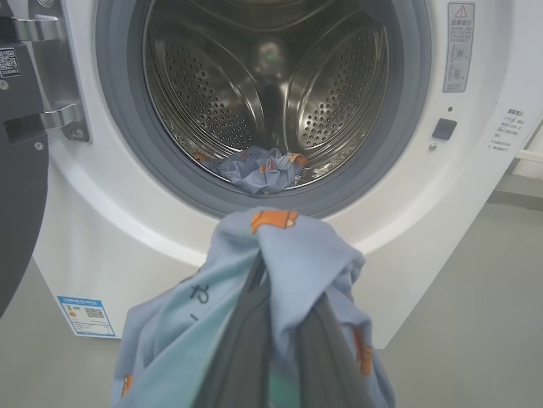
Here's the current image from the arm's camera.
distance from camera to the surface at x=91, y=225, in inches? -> Around 13.6 inches.
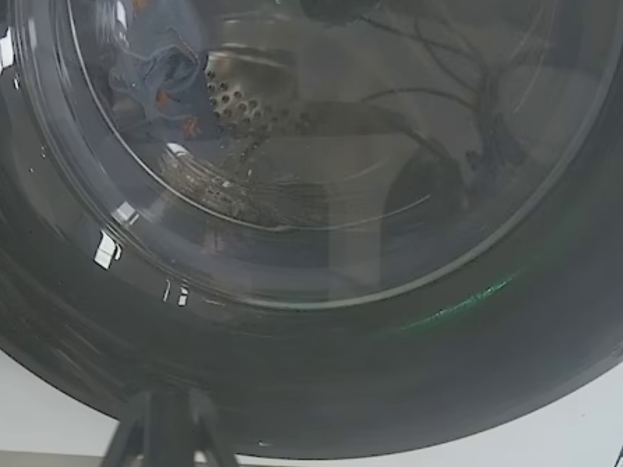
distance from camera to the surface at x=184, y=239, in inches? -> Around 15.9 inches.
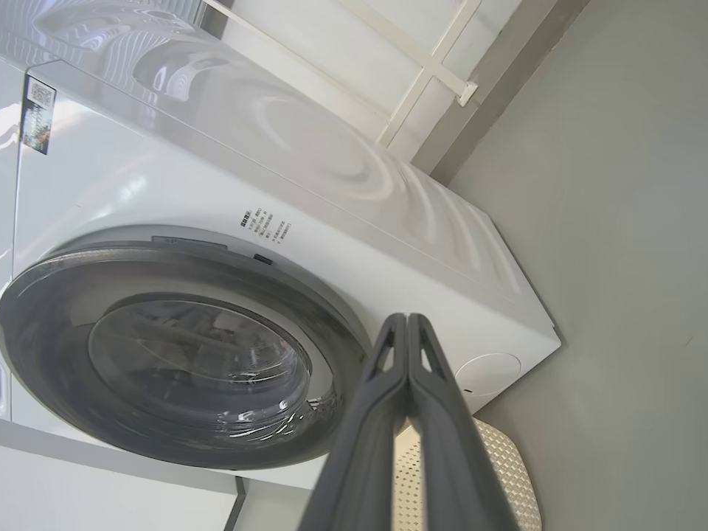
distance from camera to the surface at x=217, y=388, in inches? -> Around 24.6 inches.
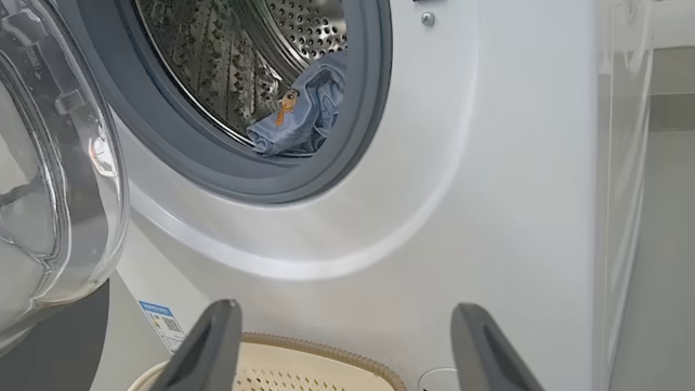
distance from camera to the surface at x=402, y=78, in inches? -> Around 14.2 inches.
